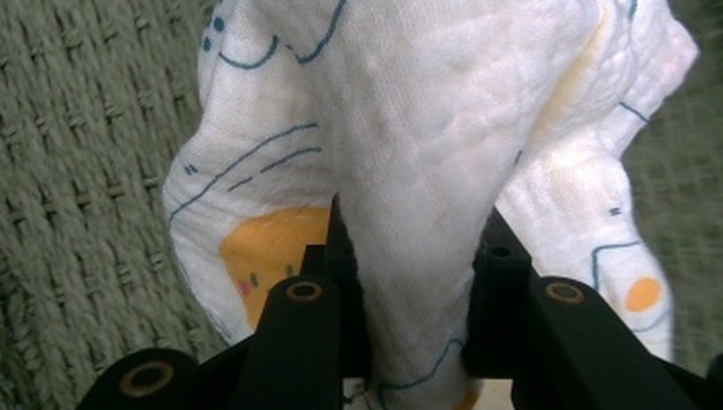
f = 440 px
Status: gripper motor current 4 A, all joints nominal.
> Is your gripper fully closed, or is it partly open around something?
Partly open, around the cloth.
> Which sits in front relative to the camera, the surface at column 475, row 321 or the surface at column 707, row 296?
the surface at column 475, row 321
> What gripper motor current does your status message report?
4 A.
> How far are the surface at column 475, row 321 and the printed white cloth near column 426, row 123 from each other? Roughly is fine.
36mm
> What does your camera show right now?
My black gripper is holding a white cloth printed with blue lines and orange shapes above a woven greyish-green surface.
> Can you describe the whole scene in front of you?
A soft white cloth with blue line drawings and orange patches is bunched up between two black gripper fingers. One of the orange patches has a small face drawn on it. Behind the cloth is a coarse, woven surface in a greyish-green colour.
